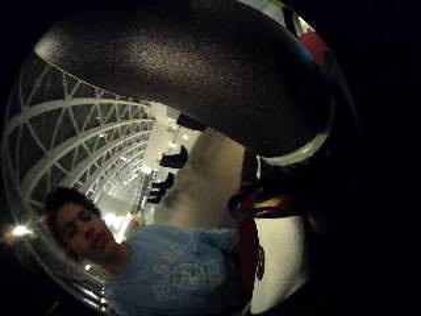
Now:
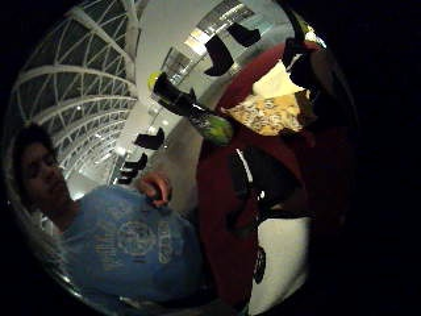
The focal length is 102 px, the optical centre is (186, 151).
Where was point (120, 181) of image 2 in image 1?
[149, 199]
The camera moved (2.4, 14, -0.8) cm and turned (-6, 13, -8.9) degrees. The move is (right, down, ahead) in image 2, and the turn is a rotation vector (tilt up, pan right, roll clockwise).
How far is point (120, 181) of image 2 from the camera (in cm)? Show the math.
In image 1: (149, 199)
Lens distortion: too large to triangulate
Depth by eye ≈ 432.5 cm
